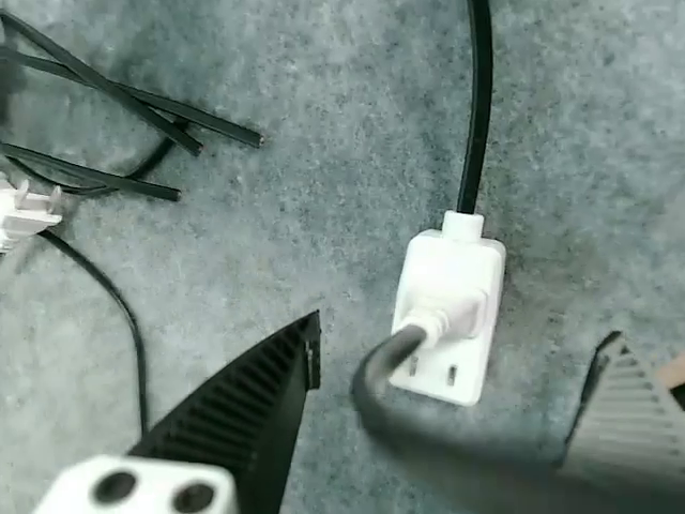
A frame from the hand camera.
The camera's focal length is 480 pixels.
Input: Is point (250, 367) in excess of 21 cm from the lens?
a. Yes b. No
Output: b
Input: Is point (683, 281) at a shallower depth than point (189, 429)?
a. No b. Yes
Output: a
Input: How far off is point (234, 460) from whoever took this picture?
a. 4 cm b. 8 cm
Output: b
Input: Find the distance between point (270, 353) and the camera.
a. 24 cm b. 11 cm
Output: b
Input: How far away from the viewer does point (253, 407) sit?
a. 6 cm b. 16 cm c. 10 cm
Output: c
Input: Give me the depth of point (273, 409).
a. 16 cm b. 42 cm c. 10 cm d. 26 cm
Output: c
Input: How far off is point (250, 367) from point (234, 460), in centimetres? Round it.
Output: 2 cm
